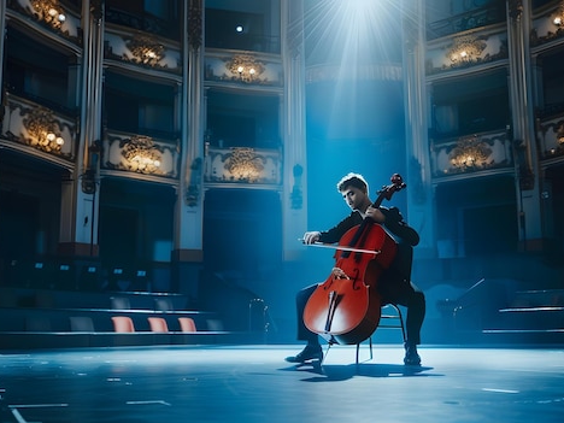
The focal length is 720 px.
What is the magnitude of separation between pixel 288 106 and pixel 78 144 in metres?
5.71

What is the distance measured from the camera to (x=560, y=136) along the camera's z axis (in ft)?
55.5

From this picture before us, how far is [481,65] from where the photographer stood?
18309 mm

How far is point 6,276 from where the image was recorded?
1461 centimetres

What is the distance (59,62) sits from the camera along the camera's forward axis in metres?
17.4

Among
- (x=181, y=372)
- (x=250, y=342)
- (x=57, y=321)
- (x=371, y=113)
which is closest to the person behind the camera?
(x=181, y=372)

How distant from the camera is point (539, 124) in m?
17.5

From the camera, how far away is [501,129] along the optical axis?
17.9 m

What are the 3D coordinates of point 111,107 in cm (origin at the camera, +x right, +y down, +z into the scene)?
(-458, -279, 1901)

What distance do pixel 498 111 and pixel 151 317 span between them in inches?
461

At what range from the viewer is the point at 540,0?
60.3 feet

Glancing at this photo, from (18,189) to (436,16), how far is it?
39.2 ft

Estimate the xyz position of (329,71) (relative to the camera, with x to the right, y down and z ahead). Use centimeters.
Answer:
(129, -380, 1954)

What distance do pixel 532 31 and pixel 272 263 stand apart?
345 inches

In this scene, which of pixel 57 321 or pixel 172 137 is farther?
pixel 172 137

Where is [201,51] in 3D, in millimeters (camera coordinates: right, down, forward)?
(-2107, -4213, 18714)

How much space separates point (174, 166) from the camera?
18.1m

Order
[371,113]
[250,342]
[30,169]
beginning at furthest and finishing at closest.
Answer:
[371,113], [30,169], [250,342]

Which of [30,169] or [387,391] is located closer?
[387,391]

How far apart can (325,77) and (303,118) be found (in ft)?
4.57

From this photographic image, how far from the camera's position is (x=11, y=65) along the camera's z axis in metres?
16.7

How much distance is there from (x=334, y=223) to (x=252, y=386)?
1652 cm

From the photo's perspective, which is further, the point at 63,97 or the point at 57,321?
the point at 63,97
